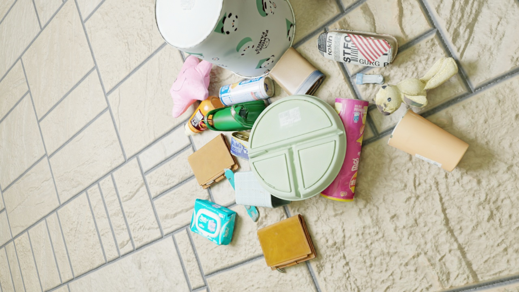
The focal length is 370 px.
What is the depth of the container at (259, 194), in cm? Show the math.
Edges: (235, 196), (290, 201)
Actual size: about 13.2 cm
Size in pixels = sqrt((290 - 235)^2 + (201 - 196)^2) = 55 px
Distance from the camera = focal length * actual size / size in pixels = 370 * 13.2 / 55 = 88.8 cm
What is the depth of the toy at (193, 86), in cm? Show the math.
Edges: (204, 60), (175, 117)
Actual size: about 17.5 cm
Size in pixels = sqrt((204 - 175)^2 + (117 - 60)^2) = 64 px
Distance from the camera = focal length * actual size / size in pixels = 370 * 17.5 / 64 = 101.2 cm
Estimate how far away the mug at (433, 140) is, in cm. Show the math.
Edges: (396, 125), (458, 162)
Actual size: about 13.7 cm
Size in pixels = sqrt((458 - 396)^2 + (162 - 125)^2) = 72 px
Distance from the camera = focal length * actual size / size in pixels = 370 * 13.7 / 72 = 70.4 cm
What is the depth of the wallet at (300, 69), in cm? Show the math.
Edges: (278, 60), (315, 92)
Actual size: about 11.3 cm
Size in pixels = sqrt((315 - 278)^2 + (92 - 60)^2) = 49 px
Distance from the camera = focal length * actual size / size in pixels = 370 * 11.3 / 49 = 85.3 cm
